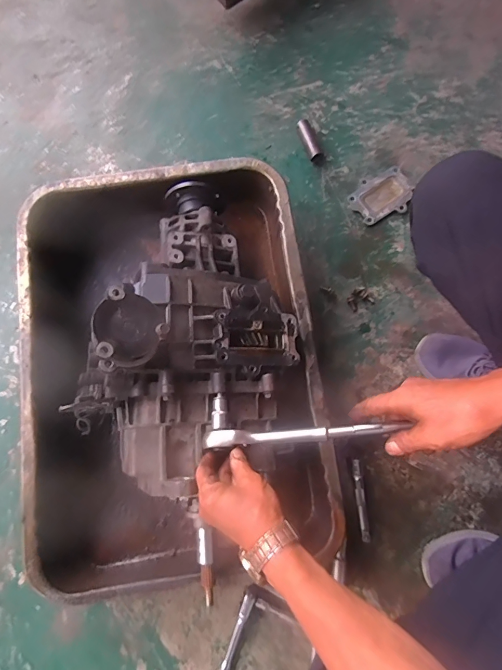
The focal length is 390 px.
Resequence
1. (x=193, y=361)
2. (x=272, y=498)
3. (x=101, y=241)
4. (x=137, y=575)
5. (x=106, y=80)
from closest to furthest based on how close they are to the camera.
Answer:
(x=272, y=498)
(x=193, y=361)
(x=137, y=575)
(x=101, y=241)
(x=106, y=80)

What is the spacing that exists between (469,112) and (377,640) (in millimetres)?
897

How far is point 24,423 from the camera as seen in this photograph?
1.848 ft

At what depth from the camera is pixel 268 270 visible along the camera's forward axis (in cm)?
71.9

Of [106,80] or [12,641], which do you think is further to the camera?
[106,80]

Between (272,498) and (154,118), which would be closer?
(272,498)

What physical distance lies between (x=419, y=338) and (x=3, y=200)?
0.821 meters

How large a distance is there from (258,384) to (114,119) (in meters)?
0.617

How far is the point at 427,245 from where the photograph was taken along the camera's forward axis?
44.2 centimetres

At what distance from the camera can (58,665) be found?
581 mm

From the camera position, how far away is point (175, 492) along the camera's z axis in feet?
1.445

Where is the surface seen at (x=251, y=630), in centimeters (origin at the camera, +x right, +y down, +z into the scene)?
(0.1, 45.9, 60.4)

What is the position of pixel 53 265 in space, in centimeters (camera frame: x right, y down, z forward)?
(-32.1, -11.2, 63.0)

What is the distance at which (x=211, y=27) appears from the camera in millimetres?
803

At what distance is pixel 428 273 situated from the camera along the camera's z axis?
458 millimetres

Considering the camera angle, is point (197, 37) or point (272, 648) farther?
point (197, 37)

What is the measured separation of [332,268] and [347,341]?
136mm

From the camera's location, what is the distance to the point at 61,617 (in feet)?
1.942

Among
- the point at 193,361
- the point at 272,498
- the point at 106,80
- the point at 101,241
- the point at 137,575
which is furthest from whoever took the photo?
the point at 106,80

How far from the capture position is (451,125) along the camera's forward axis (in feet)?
2.530

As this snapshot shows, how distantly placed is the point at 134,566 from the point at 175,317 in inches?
15.55

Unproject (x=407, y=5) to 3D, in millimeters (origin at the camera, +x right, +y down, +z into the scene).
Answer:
(332, -701, 827)

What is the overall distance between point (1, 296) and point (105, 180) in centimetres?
28.7
